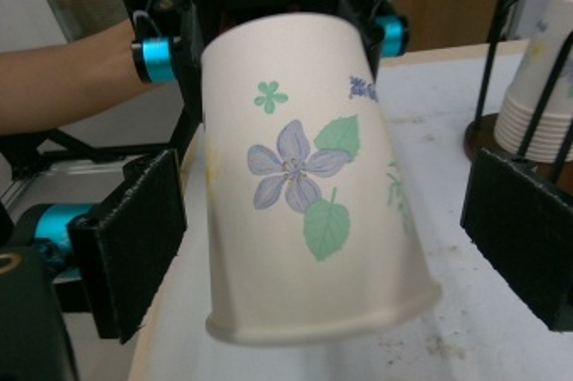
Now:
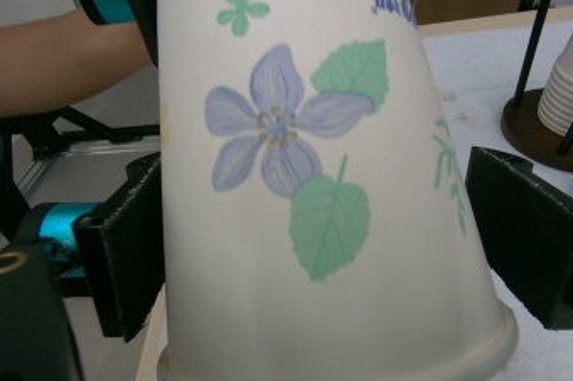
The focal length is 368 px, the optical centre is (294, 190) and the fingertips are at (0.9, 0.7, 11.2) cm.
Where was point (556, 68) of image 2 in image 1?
[507, 96]
